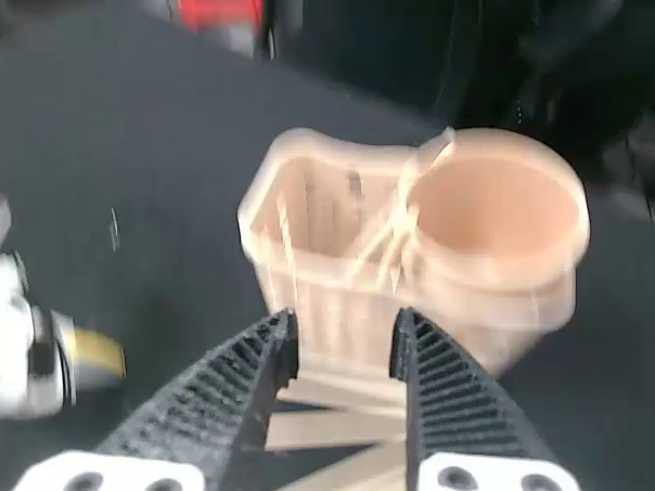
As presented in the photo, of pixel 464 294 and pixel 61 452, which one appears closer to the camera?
pixel 464 294

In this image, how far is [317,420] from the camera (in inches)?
13.06

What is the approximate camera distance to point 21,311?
0.902 feet

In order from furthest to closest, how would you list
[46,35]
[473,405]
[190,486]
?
[46,35] → [473,405] → [190,486]

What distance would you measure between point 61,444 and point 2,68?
16.59 inches

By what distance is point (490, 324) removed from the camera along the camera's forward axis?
21.8 centimetres

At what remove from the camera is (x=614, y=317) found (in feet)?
1.18

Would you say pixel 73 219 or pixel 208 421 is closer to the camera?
pixel 208 421

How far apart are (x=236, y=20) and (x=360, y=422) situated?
63.15 inches

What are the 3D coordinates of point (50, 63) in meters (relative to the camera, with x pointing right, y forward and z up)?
(-0.302, 0.534, 0.198)

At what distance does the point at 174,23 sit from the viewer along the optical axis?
1.841ft

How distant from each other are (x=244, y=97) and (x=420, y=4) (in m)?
0.27

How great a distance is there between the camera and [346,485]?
31.3 centimetres

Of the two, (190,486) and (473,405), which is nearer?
(190,486)

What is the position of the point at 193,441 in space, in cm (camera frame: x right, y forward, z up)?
(-2.3, 8.4, -3.3)

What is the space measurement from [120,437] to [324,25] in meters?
0.68

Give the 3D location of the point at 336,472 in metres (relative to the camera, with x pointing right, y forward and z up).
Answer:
(0.006, 0.316, -0.144)

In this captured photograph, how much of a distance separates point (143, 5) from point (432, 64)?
1.203 feet

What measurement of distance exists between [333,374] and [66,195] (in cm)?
28.8

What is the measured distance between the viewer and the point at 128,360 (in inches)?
14.09

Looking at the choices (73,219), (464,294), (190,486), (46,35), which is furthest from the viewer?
(46,35)

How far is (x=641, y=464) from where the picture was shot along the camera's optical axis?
312 millimetres

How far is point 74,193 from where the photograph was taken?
44.0 cm
